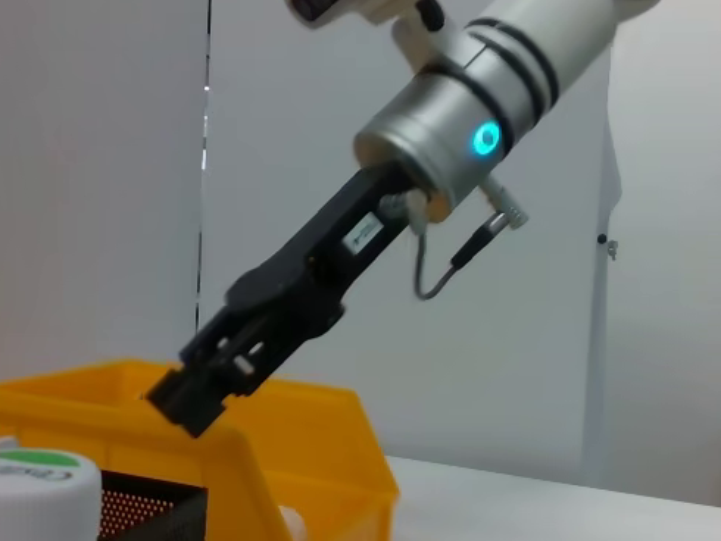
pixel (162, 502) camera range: 15.2in
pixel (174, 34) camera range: 34.1in
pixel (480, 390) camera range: 34.5in
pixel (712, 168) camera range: 61.8in
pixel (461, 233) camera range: 34.4in
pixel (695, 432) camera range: 62.5in
